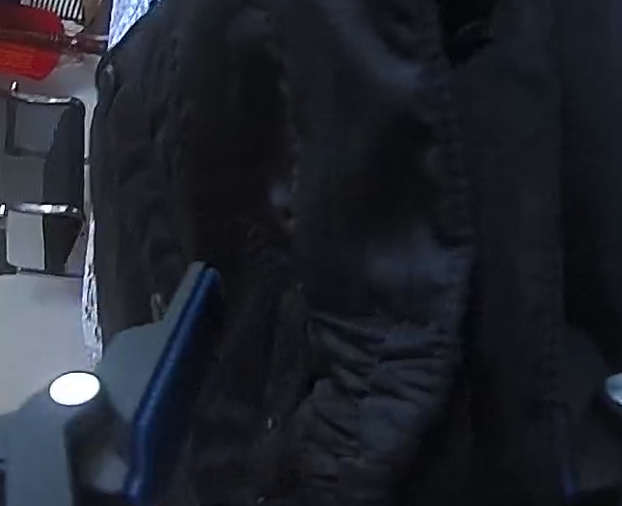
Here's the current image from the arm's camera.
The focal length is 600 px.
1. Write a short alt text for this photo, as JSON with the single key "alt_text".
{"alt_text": "Close-up of dark, wrinkled fabric filling most of the view, with gripper jaws at the lower edges."}
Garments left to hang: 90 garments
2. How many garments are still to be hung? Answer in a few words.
90 garments
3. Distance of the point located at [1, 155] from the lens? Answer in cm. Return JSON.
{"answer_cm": 194}
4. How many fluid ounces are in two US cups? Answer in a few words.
16 fluid ounces
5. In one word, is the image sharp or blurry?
Blurry
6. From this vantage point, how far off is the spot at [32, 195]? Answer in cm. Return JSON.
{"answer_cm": 201}
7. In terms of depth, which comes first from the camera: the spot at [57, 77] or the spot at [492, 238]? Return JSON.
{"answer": "spot at [492, 238]"}
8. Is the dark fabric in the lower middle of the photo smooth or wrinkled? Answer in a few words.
It is wrinkled
